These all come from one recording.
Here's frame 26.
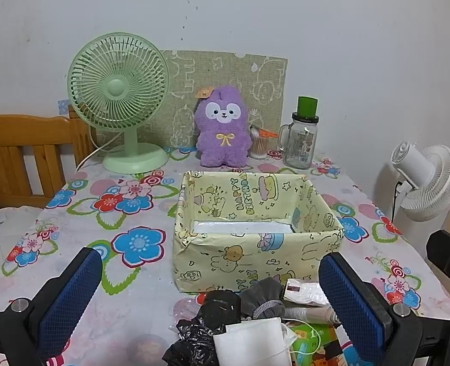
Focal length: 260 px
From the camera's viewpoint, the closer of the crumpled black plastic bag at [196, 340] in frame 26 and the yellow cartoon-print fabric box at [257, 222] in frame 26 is the crumpled black plastic bag.
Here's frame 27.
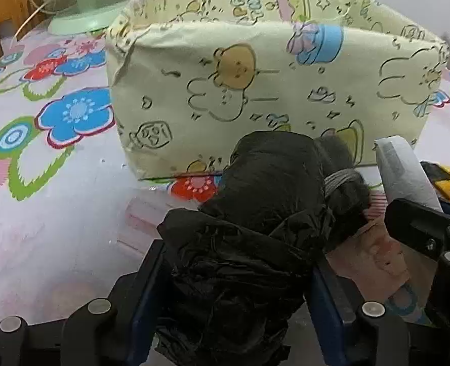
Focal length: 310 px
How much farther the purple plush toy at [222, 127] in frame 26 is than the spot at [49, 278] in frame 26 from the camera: 0.347 metres.
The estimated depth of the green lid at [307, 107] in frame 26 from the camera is 0.616 metres.
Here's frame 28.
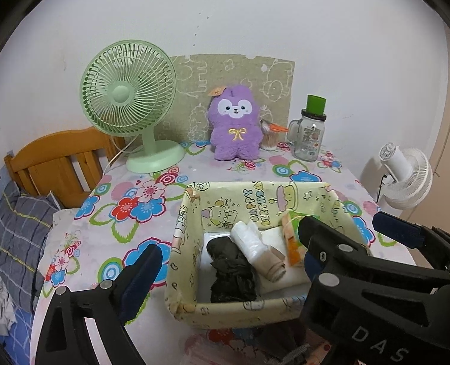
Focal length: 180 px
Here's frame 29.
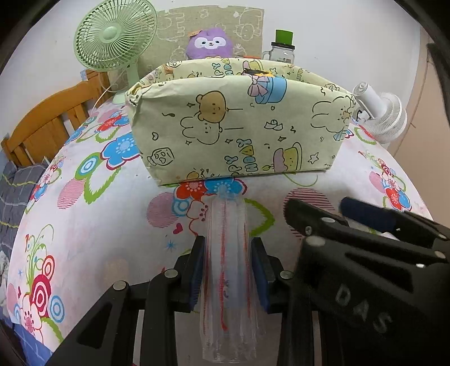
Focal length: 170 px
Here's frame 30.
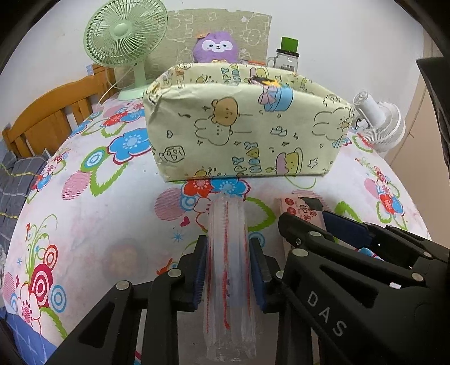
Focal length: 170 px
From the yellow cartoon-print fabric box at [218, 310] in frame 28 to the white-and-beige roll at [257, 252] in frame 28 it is 0.108 metres.
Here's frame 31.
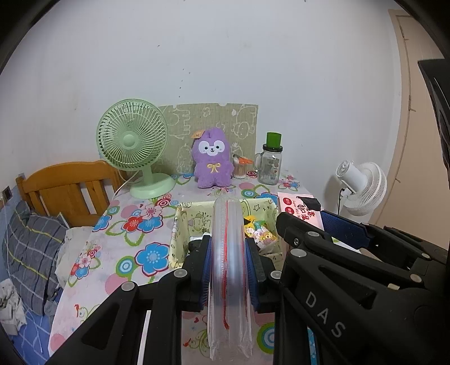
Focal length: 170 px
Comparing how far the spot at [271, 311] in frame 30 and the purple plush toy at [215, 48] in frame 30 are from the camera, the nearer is the spot at [271, 311] in frame 30.
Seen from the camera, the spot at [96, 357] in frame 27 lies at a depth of 0.057 metres.
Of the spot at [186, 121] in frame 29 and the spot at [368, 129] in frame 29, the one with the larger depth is the spot at [368, 129] in frame 29.
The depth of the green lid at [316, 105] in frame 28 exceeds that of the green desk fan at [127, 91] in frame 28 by 0.122 metres.
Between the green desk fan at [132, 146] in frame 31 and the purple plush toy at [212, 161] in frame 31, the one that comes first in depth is the green desk fan.
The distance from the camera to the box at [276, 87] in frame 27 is 0.148 metres.
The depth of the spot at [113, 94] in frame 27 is 0.145 metres.
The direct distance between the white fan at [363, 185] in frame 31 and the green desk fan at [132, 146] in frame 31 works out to 0.929 metres.
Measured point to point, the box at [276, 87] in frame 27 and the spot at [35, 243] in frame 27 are 0.163 metres apart.
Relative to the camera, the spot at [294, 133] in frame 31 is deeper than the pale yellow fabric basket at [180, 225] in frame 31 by 0.375 metres.
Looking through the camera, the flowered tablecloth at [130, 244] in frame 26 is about 0.378 metres away.
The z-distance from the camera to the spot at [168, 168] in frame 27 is 0.186 metres.
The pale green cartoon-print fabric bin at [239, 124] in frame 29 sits 0.118 metres from the camera.
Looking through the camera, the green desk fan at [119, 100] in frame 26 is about 0.472 metres away.
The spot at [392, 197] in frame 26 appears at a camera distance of 0.949 metres.
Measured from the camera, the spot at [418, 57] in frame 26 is 0.693 metres away.
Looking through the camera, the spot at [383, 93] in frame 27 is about 0.156 metres away.
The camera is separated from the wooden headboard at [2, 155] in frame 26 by 0.664 metres.
